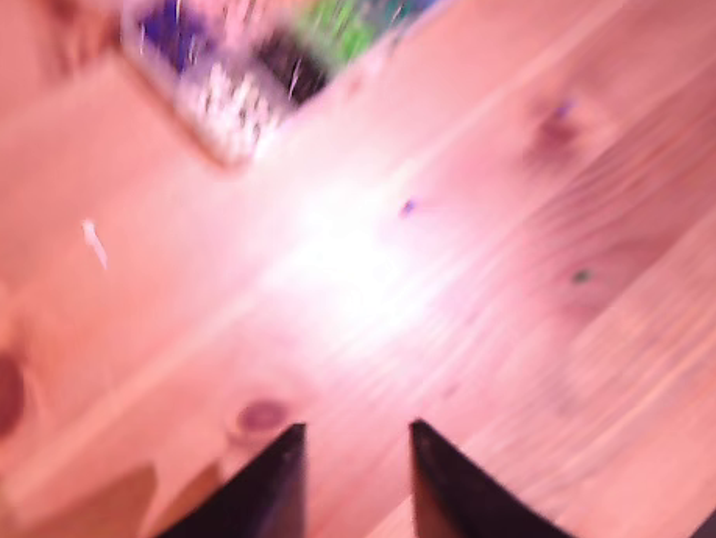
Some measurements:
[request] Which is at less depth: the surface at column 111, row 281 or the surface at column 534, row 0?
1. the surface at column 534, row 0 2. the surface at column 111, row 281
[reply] 2. the surface at column 111, row 281
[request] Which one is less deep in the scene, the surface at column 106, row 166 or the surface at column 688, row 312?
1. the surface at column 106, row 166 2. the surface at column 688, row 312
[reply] 1. the surface at column 106, row 166
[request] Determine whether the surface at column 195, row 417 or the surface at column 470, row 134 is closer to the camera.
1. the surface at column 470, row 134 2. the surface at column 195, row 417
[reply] 2. the surface at column 195, row 417
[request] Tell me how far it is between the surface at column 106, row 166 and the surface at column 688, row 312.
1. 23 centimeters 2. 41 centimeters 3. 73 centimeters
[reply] 1. 23 centimeters
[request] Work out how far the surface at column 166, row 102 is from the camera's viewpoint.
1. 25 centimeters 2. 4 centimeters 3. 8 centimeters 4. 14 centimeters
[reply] 1. 25 centimeters
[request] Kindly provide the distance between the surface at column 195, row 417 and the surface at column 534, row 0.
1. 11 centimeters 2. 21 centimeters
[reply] 2. 21 centimeters
